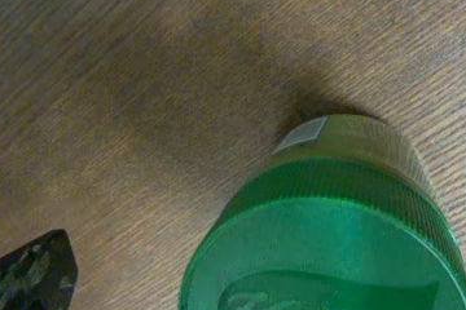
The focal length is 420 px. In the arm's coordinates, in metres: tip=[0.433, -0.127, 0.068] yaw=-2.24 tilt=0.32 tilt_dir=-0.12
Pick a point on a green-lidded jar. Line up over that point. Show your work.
Green-lidded jar: pixel (328, 256)
Where the gripper would land: (295, 251)
Error right in the picture ~ 0.007 m
Error up in the picture ~ 0.002 m
Picture right, in the arm's axes = (cos(yaw), sin(yaw)) = (cos(-2.24), sin(-2.24)) = (-0.620, -0.784)
Picture up, in the arm's axes = (-sin(yaw), cos(yaw)) = (0.784, -0.620)
Move = error right * picture right + error up * picture up = 0.007 * (-0.620, -0.784) + 0.002 * (0.784, -0.620) = (-0.003, -0.007) m
New position = tip + move = (0.433, -0.127) + (-0.003, -0.007) = (0.430, -0.134) m
Distance to move = sqrt((-0.003)**2 + (-0.007)**2) = 0.008 m
Lined up already (within 0.02 m)? 0.008 < 0.02, so yes
